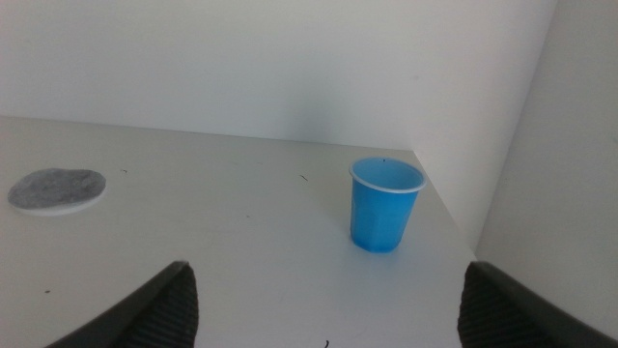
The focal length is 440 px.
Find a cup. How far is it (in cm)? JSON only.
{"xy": [385, 205], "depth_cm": 38.3}
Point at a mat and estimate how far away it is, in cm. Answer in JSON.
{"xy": [57, 189], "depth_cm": 45.8}
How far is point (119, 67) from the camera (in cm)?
59.9
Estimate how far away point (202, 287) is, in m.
0.353
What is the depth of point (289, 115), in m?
0.633
